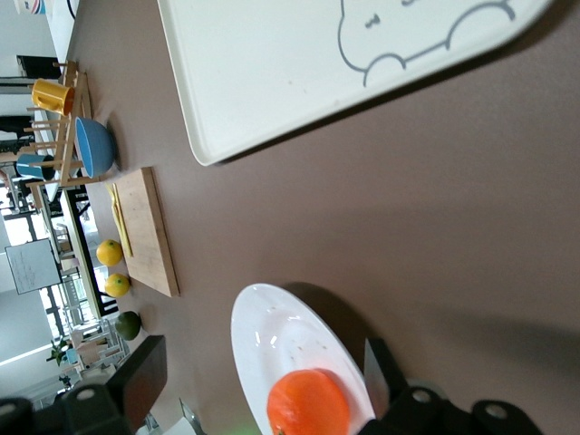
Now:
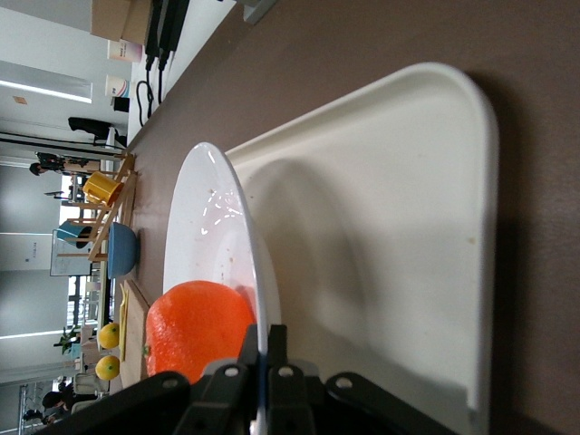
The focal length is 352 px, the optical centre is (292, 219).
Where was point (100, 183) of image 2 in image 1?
[48, 90]
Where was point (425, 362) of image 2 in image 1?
out of view
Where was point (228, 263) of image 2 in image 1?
out of view
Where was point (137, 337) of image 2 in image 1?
[140, 201]
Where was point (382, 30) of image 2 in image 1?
out of view
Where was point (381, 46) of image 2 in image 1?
out of view
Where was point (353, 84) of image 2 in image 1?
out of view
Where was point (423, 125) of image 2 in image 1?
out of view
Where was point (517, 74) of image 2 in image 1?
out of view
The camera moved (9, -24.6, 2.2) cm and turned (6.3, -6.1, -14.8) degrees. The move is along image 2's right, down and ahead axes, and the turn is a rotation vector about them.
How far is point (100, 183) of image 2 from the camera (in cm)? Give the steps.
Match in image 1: (48, 90)
Lens distortion: small
With the camera's turn undone = (48, 90) rotated by (-6.3, 6.1, 14.8) degrees = (139, 91)
Parallax in y = 91 - 183 = -92 px
Pixels from centre = 91 - 219 = -128 px
Depth = (focal length * move down - pixels from centre * move ahead) / parallax = (352 * (-24.6) - (-128) * 2.2) / (-92) = (-8659.2 - (-281.6)) / (-92) = -8377.6 / (-92) = 91.1 cm
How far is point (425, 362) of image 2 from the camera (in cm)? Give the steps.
Match in image 1: out of view, so can't triangulate
Depth ≈ 13.3 cm
